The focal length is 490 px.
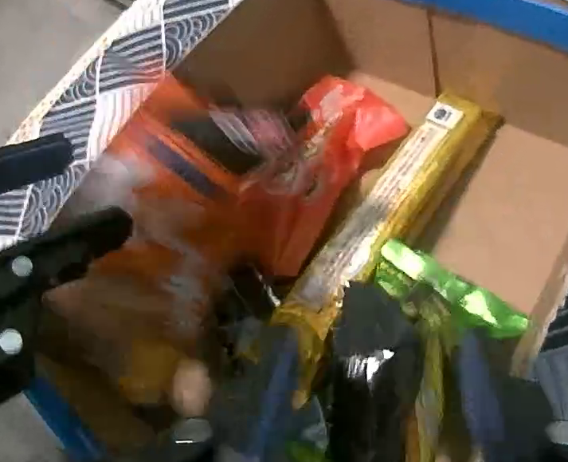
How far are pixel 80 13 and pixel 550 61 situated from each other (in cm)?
145.8

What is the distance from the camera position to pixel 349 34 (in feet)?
1.098

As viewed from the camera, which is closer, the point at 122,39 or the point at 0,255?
the point at 0,255

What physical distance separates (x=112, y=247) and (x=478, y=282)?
20.1 cm

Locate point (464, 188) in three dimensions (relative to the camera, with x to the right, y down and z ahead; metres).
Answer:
(0.113, -0.027, 0.294)

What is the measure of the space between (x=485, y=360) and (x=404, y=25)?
0.252 meters

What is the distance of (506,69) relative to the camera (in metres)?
0.261

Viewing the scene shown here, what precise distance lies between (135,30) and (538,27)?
397 millimetres

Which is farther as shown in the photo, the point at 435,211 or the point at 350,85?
the point at 350,85

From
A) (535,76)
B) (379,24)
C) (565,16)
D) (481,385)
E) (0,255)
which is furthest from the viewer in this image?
(379,24)

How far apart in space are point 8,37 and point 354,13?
1676mm

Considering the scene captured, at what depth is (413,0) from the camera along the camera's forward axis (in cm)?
26.5

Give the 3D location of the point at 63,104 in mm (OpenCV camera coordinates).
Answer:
(-232, -125, 461)

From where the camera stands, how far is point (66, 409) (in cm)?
20.9

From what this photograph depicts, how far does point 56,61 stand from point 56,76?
7.0 centimetres

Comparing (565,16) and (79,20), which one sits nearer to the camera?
(565,16)

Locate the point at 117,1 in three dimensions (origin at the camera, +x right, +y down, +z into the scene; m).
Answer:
(-0.484, -0.613, 1.202)

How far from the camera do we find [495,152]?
0.296 m

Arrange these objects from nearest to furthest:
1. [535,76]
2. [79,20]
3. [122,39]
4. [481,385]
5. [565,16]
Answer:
[481,385] → [565,16] → [535,76] → [122,39] → [79,20]

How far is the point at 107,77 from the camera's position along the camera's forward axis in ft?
1.504

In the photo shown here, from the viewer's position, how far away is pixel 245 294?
0.879 ft

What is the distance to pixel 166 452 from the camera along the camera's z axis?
0.265 feet

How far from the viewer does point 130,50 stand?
1.520 ft
